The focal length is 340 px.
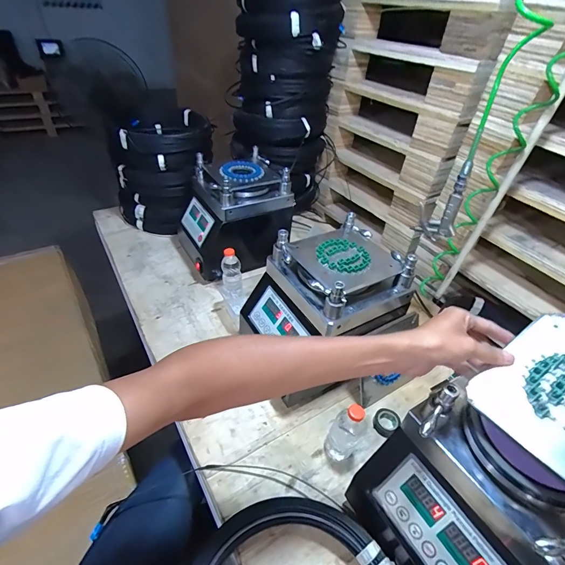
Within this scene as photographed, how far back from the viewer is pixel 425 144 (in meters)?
1.00

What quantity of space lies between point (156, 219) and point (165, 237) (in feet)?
0.22

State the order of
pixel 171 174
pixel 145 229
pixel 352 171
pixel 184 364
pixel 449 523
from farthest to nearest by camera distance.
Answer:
pixel 352 171 > pixel 145 229 > pixel 171 174 > pixel 449 523 > pixel 184 364

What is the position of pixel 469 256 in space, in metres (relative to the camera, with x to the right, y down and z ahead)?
(0.555, -0.078, 1.002)

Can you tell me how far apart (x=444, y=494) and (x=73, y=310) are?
3.834ft

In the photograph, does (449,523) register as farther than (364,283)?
No

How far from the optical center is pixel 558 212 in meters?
0.76

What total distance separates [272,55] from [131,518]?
119.2cm

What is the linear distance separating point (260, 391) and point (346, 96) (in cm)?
120.2

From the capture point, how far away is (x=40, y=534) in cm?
60.5

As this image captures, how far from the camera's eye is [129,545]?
54.9cm

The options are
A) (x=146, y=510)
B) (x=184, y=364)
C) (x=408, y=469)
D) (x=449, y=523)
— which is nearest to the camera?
(x=184, y=364)

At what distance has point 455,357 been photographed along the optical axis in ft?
1.29

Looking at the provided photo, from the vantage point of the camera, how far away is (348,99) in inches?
48.82

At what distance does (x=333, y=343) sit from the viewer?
0.38 meters

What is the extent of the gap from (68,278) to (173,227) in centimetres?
41.5

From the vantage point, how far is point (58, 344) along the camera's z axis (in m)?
1.12

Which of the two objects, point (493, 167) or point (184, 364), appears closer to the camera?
point (184, 364)

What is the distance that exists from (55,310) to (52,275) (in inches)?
5.00

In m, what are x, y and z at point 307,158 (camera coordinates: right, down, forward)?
(0.089, -0.448, 1.220)

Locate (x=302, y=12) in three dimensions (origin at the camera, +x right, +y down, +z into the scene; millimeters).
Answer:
(58, -770, 963)

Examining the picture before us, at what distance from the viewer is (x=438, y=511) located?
42.6 cm

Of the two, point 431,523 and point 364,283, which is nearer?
point 431,523
